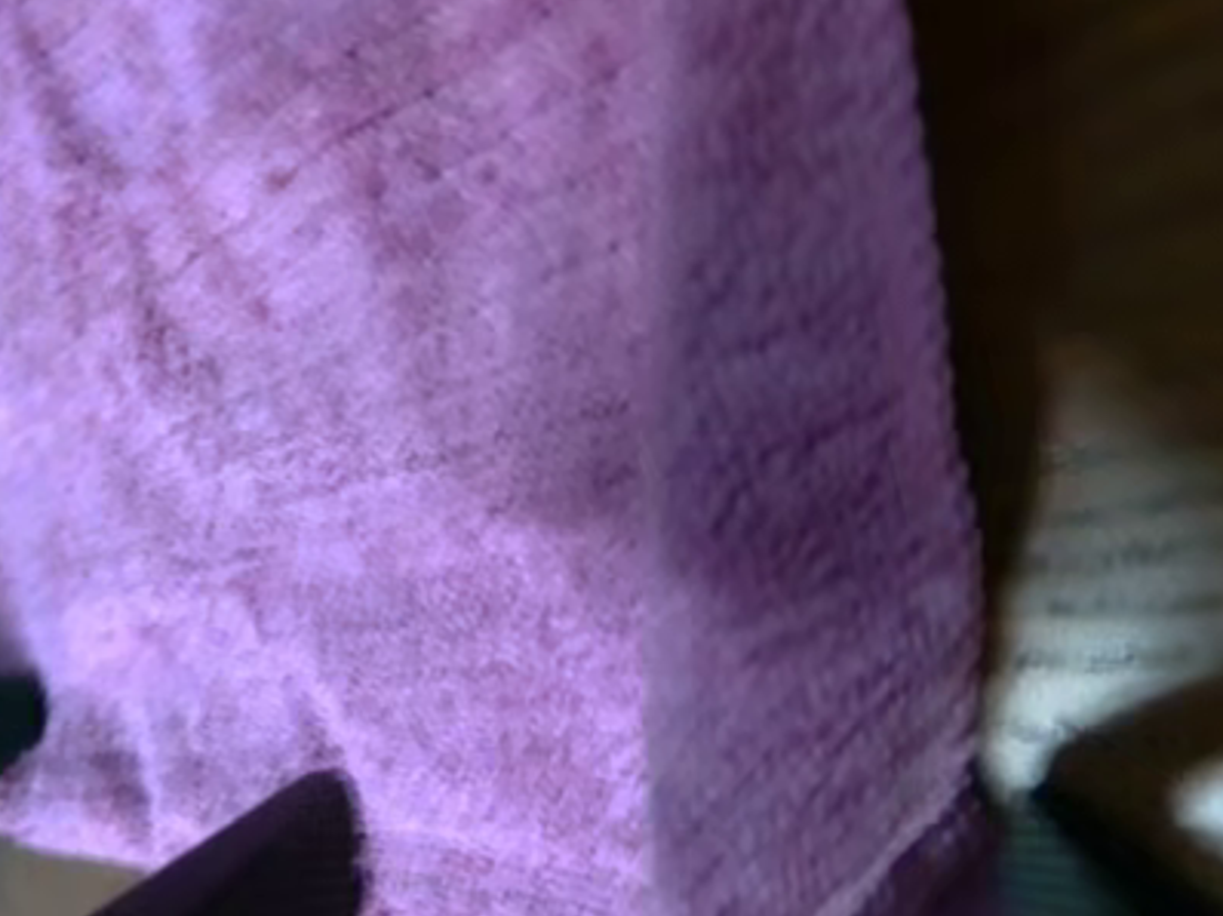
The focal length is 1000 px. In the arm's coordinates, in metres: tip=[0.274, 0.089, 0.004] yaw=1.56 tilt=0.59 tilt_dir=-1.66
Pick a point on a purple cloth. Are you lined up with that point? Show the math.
Purple cloth: at (367, 262)
Where the gripper would land: (723, 807)
Error right in the picture ≈ -0.063 m
Error up in the picture ≈ 0.047 m
Picture right, in the arm's axes = (cos(yaw), sin(yaw)) = (cos(1.56), sin(1.56)) = (0.011, 1.000)
Picture up, in the arm's axes = (-sin(yaw), cos(yaw)) = (-1.000, 0.011)
Move = error right × picture right + error up × picture up = -0.063 × (0.011, 1.000) + 0.047 × (-1.000, 0.011) = (-0.048, -0.062) m
New position = tip + move = (0.274, 0.089) + (-0.048, -0.062) = (0.226, 0.027) m
Length of the move = √((-0.048)² + (-0.062)²) = 0.078 m
Lined up (within 0.02 m)? 0.078 ≥ 0.02, so no
